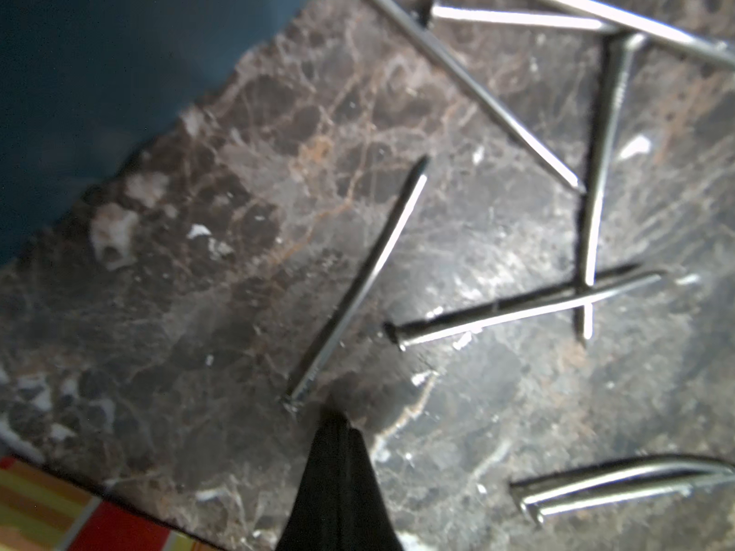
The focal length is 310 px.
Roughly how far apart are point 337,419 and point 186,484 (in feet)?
0.177

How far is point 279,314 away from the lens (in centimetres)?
8.6

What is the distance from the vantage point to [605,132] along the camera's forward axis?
81 millimetres

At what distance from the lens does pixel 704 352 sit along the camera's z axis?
0.102 metres

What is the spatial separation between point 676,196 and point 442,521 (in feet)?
0.381

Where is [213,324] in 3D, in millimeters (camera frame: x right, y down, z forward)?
(-44, 13, 85)

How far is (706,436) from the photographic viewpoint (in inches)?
4.36

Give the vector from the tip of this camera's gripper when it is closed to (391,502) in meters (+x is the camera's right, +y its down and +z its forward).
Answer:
(0.015, 0.023, 0.010)

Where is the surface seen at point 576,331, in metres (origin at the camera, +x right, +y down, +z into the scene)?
(0.061, 0.015, 0.097)

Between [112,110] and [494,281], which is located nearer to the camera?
[112,110]

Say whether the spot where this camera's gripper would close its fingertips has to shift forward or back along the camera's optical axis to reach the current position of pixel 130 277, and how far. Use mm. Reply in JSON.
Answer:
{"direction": "back", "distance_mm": 17}

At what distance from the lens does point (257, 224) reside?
3.12 inches

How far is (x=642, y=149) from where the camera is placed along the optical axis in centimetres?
8.5

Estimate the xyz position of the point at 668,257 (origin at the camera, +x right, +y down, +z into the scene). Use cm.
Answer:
(8.3, -0.5, 9.3)

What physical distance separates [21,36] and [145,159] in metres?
0.033

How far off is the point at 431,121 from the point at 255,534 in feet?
0.438

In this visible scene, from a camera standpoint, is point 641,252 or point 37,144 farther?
point 641,252

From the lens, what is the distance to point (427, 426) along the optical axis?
100 mm

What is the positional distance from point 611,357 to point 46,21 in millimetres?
166

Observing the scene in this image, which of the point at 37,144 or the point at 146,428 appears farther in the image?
the point at 146,428

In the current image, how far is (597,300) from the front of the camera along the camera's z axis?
0.094 metres

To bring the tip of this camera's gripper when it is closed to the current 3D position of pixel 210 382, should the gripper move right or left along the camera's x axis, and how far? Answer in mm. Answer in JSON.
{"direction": "left", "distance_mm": 39}

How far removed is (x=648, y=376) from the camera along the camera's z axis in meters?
0.103

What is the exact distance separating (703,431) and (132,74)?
190 millimetres

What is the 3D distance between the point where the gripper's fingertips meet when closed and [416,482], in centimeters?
3.0
